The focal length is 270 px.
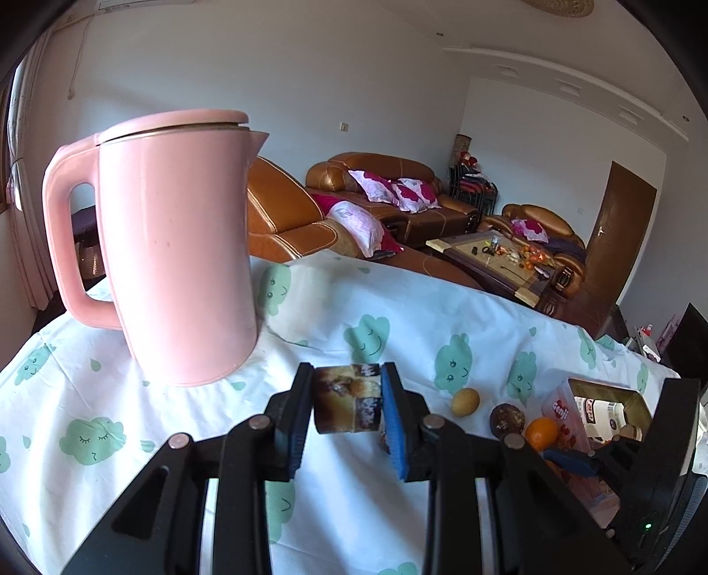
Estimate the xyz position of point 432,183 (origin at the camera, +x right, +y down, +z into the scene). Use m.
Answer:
(1.187, -1.621, 3.317)

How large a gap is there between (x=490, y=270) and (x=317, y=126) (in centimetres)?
199.8

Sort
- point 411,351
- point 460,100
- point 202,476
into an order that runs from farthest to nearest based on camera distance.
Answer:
point 460,100
point 411,351
point 202,476

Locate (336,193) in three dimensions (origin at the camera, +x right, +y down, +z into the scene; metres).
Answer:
(-0.086, -0.943, 2.205)

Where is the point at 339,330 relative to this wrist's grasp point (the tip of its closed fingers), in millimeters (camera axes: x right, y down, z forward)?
(-7, -6, 143)

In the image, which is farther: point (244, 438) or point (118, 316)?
point (118, 316)

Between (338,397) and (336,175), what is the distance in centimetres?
245.3

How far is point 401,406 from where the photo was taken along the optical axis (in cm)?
8.5

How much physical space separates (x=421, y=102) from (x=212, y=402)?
395.9 centimetres

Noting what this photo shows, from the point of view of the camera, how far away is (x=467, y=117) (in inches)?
136.85

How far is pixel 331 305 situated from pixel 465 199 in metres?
4.080

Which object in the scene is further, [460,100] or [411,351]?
[460,100]

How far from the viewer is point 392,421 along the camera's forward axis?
84mm

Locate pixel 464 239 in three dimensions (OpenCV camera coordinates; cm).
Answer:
(89.0, -47.5, 185.6)

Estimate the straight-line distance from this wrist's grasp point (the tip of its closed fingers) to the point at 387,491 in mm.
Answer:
106

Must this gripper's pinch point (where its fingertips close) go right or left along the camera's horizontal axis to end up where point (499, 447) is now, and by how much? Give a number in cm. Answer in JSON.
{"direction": "right", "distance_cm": 4.5}

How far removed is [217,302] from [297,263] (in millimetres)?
114

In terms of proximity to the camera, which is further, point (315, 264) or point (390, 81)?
point (390, 81)

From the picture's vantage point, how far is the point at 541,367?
25.1 cm

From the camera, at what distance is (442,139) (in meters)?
3.458

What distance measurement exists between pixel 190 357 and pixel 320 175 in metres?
2.425

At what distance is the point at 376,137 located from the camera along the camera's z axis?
2.691 metres

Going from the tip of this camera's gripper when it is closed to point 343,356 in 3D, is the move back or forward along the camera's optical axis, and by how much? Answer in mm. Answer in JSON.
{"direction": "forward", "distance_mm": 116}

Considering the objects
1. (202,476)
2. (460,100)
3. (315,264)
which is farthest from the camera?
(460,100)

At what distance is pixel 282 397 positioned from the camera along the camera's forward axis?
0.092 m

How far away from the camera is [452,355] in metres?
0.261

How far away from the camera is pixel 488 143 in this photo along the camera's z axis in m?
3.417
